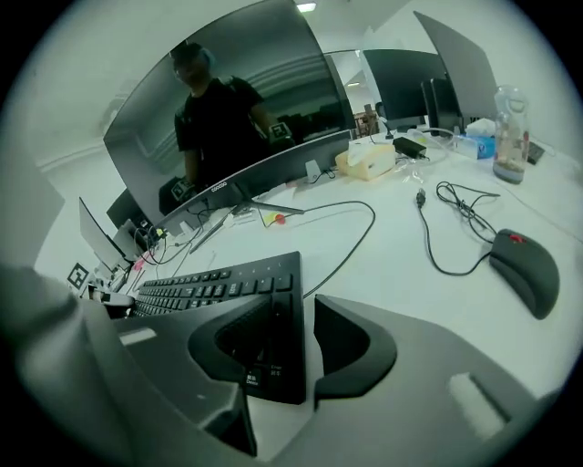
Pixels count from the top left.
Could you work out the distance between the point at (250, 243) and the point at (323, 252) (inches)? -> around 6.4 in
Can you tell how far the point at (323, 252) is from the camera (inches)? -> around 7.6 in
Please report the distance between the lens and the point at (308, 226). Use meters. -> around 0.247 m
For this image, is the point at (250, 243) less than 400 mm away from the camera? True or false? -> true
